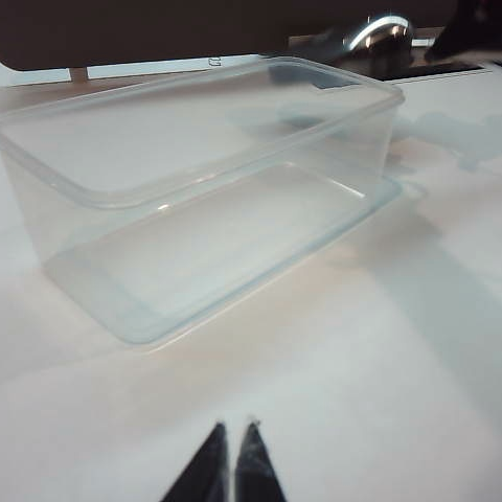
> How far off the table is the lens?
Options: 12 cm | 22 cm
22 cm
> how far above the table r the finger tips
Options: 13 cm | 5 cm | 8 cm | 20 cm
13 cm
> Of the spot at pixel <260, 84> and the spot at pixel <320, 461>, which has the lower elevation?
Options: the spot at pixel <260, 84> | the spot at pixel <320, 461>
the spot at pixel <320, 461>
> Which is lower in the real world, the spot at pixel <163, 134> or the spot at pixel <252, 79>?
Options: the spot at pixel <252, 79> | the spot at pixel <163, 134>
the spot at pixel <163, 134>
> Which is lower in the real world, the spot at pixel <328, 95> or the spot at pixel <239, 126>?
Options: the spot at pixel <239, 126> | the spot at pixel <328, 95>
the spot at pixel <239, 126>
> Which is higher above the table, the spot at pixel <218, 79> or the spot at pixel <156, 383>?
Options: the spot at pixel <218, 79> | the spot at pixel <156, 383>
the spot at pixel <218, 79>
